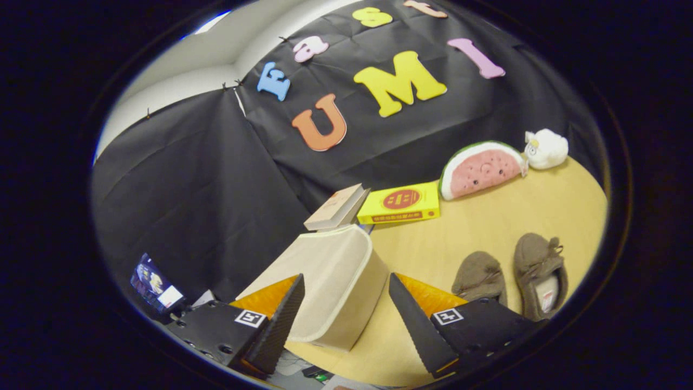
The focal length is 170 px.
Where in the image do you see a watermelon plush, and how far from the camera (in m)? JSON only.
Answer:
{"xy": [481, 169], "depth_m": 0.395}

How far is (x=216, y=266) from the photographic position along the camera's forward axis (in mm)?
685

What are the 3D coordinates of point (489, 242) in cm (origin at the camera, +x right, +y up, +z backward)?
(28.5, -10.6, -26.3)

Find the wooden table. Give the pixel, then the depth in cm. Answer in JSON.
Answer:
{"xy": [486, 221], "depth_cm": 31.8}

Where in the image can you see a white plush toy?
(546, 147)

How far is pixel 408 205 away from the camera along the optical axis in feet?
1.660

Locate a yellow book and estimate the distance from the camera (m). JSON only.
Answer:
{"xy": [401, 203], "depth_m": 0.529}

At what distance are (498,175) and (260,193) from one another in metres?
1.208

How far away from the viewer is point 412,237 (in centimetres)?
42.9

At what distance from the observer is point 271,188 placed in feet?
3.496

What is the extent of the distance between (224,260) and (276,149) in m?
0.883

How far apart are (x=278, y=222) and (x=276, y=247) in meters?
0.182

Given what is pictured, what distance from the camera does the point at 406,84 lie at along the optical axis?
1.943 feet

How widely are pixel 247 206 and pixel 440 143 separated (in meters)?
1.127

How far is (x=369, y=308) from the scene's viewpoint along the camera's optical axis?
249 mm

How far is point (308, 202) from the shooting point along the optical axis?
1154 millimetres

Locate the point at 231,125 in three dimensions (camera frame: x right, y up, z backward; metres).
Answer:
(-0.931, 0.647, -0.993)

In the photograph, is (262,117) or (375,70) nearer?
(375,70)

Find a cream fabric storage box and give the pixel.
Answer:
(330, 281)

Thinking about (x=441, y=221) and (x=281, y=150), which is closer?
(x=441, y=221)

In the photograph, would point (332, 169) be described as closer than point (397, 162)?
No

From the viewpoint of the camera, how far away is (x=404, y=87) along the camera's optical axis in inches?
23.84

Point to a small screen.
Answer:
(156,285)
